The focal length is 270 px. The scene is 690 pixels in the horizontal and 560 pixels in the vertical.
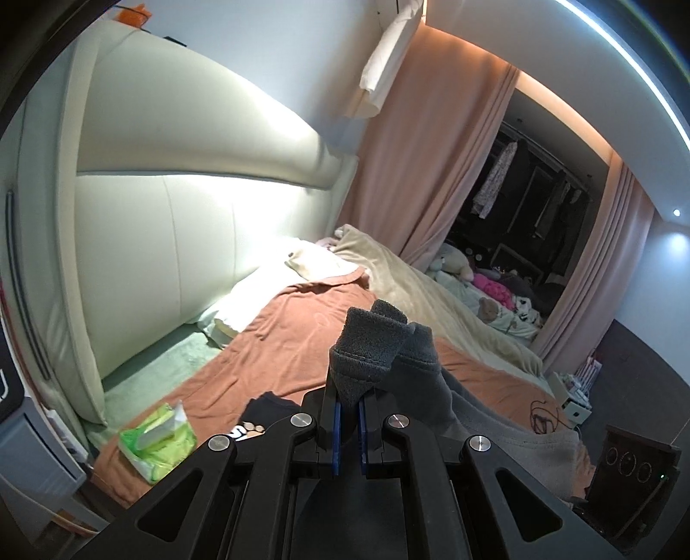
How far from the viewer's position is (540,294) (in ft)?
6.572

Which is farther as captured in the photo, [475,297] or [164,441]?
[475,297]

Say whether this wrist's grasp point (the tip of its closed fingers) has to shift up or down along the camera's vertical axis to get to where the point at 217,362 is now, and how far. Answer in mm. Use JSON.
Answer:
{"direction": "down", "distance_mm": 114}

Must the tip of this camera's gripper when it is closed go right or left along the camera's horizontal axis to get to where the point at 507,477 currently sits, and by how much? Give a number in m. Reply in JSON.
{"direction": "right", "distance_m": 0.043}

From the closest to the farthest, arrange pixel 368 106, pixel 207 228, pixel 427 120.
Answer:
pixel 207 228
pixel 368 106
pixel 427 120

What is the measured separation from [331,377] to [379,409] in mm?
23

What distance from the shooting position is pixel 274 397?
533 mm

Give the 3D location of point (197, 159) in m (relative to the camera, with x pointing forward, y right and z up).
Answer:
(0.447, -0.326, 0.297)

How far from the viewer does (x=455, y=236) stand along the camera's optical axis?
212.4 centimetres

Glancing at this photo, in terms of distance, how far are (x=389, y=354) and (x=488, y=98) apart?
6.164ft

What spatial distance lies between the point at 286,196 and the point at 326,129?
1.645 ft

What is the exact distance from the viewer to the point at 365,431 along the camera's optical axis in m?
0.077

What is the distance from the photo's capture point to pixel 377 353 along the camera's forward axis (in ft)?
0.321

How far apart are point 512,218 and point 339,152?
1.892 meters

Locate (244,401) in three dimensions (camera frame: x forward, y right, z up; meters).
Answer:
(0.514, -0.225, -0.225)

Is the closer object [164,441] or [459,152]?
[164,441]

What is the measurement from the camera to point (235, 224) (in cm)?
64.3

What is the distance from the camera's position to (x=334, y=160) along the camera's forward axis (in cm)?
128.2

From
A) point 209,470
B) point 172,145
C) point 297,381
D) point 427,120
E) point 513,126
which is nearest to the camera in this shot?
point 209,470

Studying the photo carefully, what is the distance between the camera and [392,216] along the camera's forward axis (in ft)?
5.393

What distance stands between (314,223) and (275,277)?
646mm

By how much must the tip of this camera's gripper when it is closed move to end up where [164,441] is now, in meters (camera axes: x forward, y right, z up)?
(0.164, -0.288, -0.192)

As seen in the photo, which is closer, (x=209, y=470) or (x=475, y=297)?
(x=209, y=470)

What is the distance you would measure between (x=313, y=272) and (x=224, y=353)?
0.416m

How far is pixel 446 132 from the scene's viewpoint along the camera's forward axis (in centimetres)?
134.2

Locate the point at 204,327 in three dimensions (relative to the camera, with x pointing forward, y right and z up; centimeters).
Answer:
(63.8, -38.9, -8.2)

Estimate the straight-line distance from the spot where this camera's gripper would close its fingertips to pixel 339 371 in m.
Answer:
0.034
